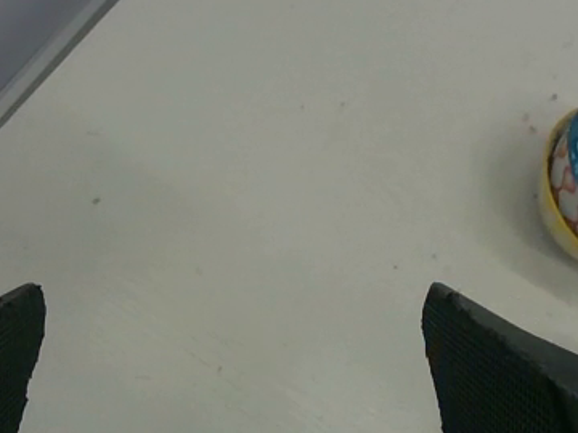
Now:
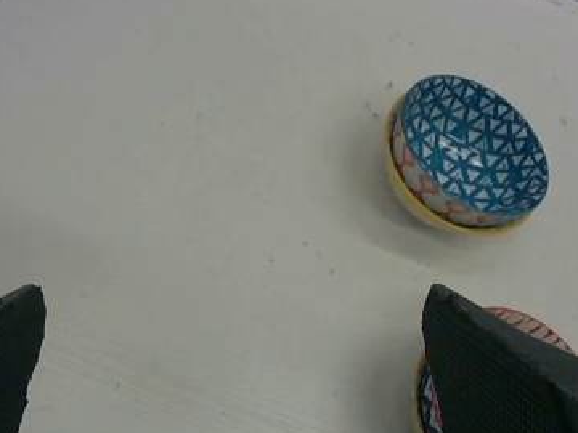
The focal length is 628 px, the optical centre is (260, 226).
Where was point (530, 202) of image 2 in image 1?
out of view
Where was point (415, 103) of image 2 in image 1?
out of view
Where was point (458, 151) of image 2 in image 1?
out of view
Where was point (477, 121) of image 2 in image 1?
out of view
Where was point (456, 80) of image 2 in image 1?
out of view
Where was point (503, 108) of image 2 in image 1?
out of view
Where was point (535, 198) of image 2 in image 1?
out of view
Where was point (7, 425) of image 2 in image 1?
on the gripper
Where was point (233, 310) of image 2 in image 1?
[348, 313]
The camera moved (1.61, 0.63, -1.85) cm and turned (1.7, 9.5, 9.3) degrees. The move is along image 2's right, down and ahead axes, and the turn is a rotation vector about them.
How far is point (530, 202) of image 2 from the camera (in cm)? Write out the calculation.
In image 1: out of view, so can't triangulate
Depth ≈ 42.4 cm
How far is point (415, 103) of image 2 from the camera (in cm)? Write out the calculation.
In image 1: out of view, so can't triangulate
Depth ≈ 44.3 cm
